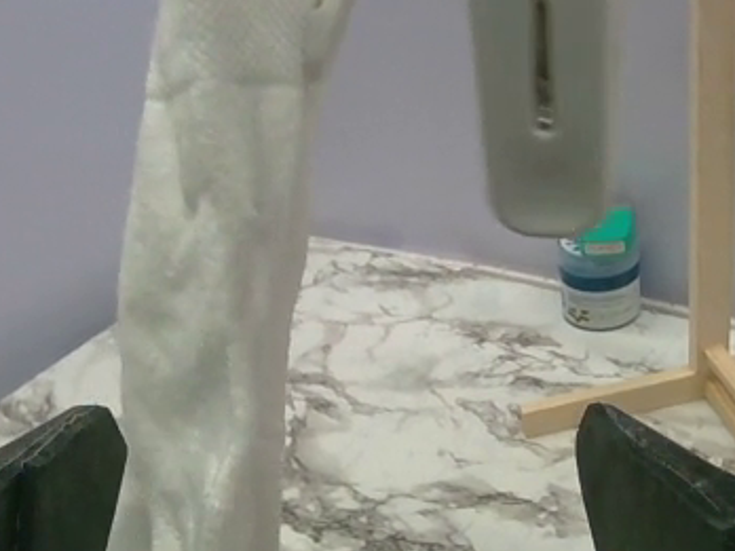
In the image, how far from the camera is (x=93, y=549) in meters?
0.133

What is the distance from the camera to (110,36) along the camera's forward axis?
866mm

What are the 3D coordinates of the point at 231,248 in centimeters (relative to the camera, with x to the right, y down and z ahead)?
(-2.9, -0.6, 17.5)

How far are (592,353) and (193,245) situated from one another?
1.728ft

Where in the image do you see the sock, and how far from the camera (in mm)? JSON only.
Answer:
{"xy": [212, 400], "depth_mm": 177}

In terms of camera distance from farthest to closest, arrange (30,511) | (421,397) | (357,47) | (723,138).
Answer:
(357,47) → (421,397) → (723,138) → (30,511)

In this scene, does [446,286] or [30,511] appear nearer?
[30,511]

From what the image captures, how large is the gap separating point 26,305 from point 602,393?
22.80 inches

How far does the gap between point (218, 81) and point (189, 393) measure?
66 mm

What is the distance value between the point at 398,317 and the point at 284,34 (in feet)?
1.946

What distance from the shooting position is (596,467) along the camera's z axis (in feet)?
0.440

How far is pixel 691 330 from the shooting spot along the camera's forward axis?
56.0 centimetres

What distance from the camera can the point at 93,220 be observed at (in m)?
0.887

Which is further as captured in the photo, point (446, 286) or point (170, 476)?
point (446, 286)

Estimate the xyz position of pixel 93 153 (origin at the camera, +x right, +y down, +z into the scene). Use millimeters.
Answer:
(-286, -127, 874)

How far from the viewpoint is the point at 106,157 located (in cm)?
88.6

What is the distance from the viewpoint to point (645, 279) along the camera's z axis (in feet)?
2.292

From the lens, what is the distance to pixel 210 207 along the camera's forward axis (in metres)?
0.175
